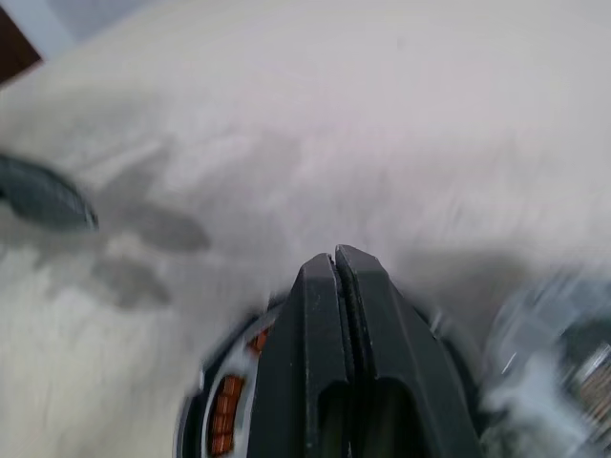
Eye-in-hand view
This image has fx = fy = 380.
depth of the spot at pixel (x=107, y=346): 191 mm
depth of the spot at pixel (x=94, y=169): 325 mm
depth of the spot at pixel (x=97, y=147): 352 mm
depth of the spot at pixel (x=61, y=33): 907 mm
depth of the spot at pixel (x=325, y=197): 196 mm
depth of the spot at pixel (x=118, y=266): 229 mm
